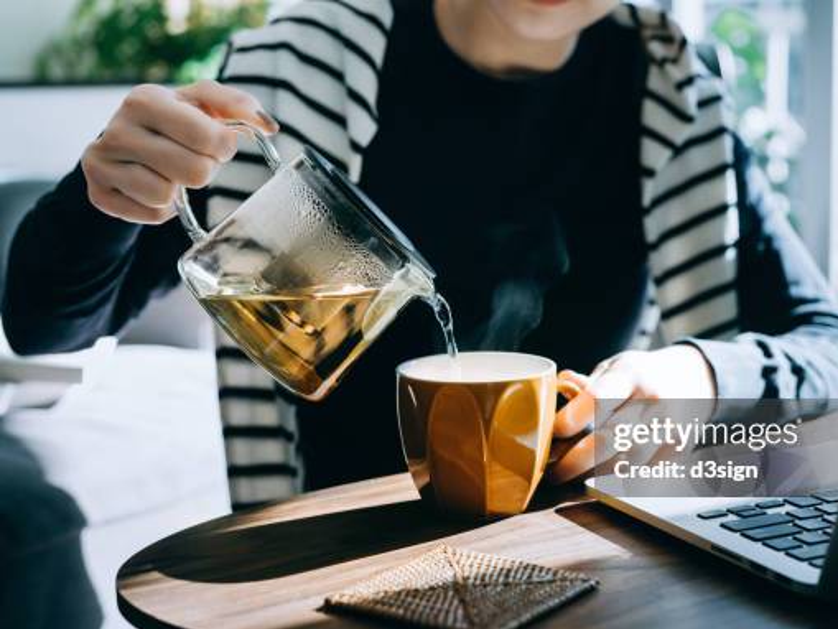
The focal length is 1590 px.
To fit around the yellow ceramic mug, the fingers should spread 10 cm.
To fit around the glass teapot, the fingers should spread 11 cm.
